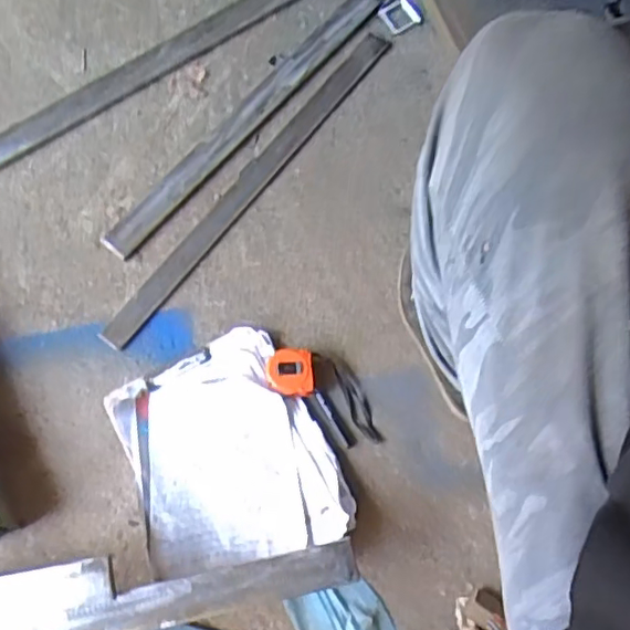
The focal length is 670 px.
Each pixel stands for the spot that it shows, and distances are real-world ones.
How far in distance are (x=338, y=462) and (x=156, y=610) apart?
0.925ft

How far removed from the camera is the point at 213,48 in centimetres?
105.8

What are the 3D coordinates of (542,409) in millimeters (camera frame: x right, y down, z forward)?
(143, 62, 424)

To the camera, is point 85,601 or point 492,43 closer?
point 492,43

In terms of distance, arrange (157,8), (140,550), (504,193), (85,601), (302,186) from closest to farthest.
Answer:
(504,193), (85,601), (140,550), (302,186), (157,8)

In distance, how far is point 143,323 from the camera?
908 mm

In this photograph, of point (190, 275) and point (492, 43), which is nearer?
point (492, 43)

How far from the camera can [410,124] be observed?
1046mm

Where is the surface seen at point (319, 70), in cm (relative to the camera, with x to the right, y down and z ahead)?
(0.5, -36.6, 105.5)

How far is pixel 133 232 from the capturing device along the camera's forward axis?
37.01 inches

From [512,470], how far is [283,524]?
0.419 m

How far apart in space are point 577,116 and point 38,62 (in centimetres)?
91.4

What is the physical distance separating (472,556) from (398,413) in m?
0.199

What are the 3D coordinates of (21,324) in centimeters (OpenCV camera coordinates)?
(-40.7, 1.7, 90.8)

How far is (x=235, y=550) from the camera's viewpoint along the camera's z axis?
31.17 inches

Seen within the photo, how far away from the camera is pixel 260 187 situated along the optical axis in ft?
3.269

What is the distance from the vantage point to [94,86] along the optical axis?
102.5 cm

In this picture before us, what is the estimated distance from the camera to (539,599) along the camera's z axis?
1.463 feet

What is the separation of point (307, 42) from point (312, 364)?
530 millimetres

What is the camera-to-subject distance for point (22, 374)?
881mm

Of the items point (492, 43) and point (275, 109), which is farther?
point (275, 109)

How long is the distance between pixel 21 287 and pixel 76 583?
434 mm

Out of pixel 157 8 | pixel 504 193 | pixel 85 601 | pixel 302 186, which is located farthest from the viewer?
pixel 157 8
